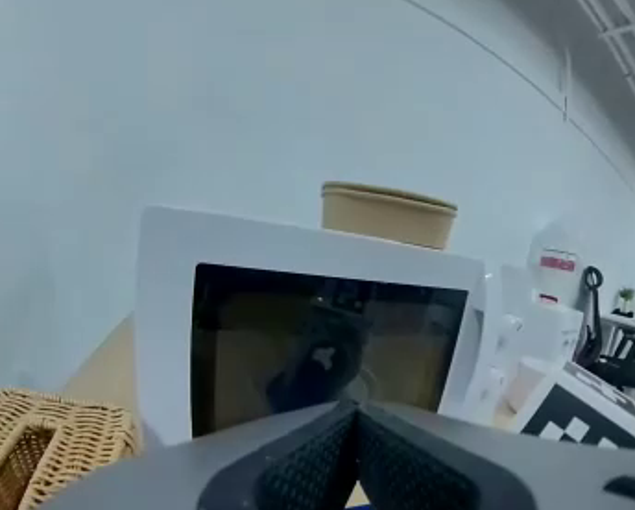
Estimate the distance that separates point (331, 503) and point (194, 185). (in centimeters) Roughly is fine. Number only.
97
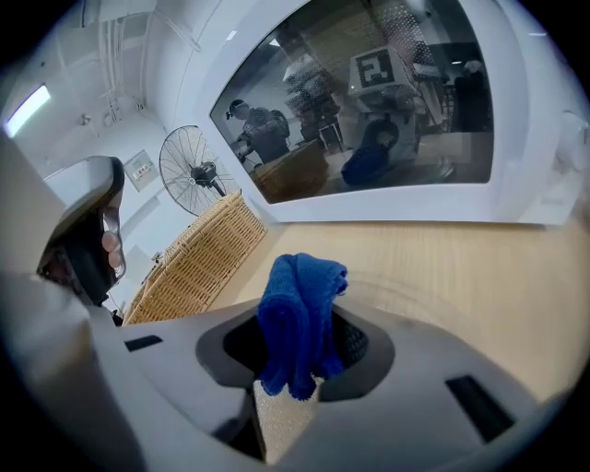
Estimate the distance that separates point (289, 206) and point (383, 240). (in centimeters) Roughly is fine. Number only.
13
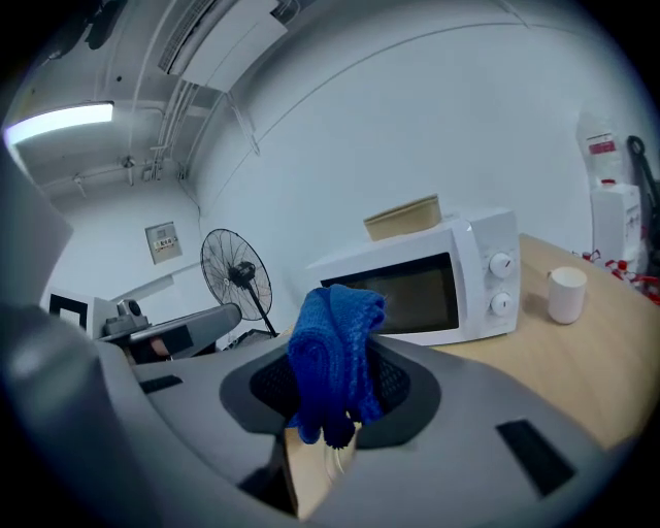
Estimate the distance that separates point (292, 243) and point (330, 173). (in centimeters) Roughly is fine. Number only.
71
